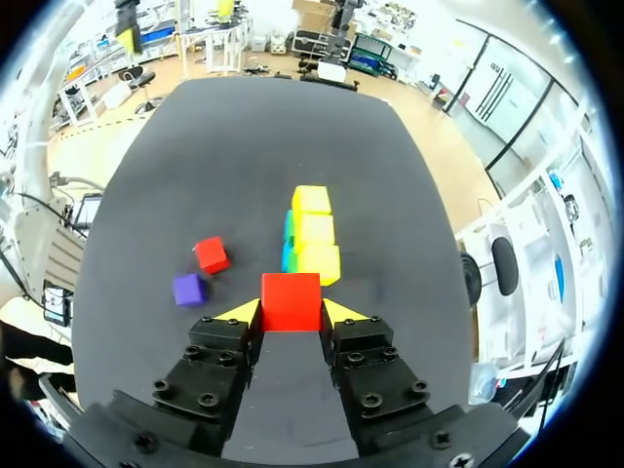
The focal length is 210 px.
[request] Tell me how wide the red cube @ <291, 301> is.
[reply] 1.2 in.
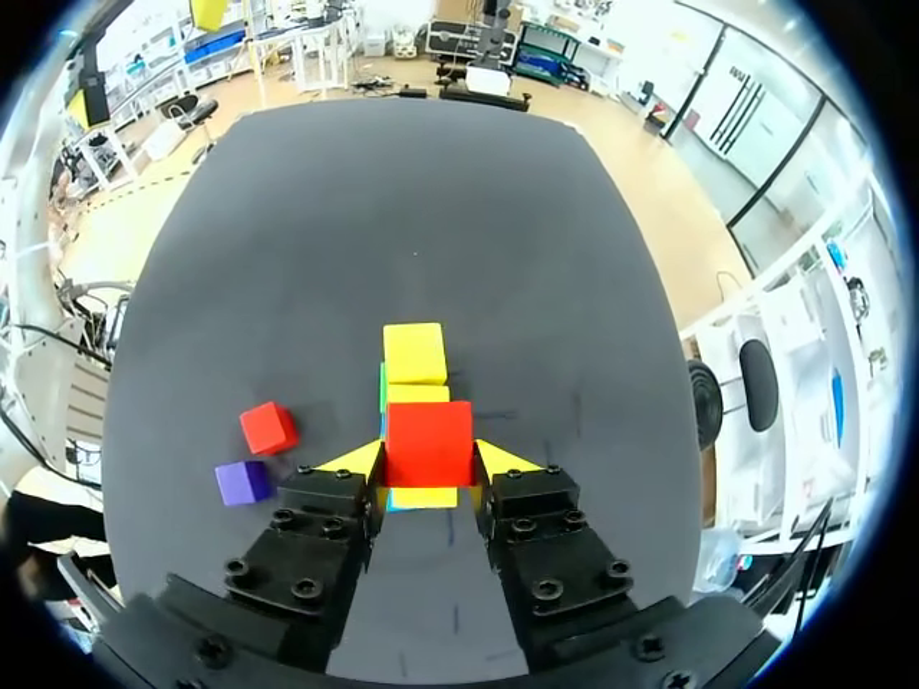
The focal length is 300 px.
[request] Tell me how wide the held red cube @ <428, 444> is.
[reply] 1.2 in.
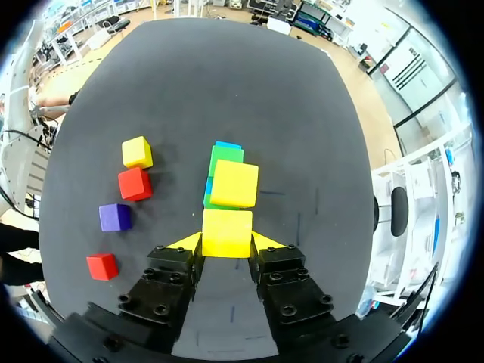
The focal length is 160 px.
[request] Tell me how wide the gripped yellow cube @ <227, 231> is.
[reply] 1.2 in.
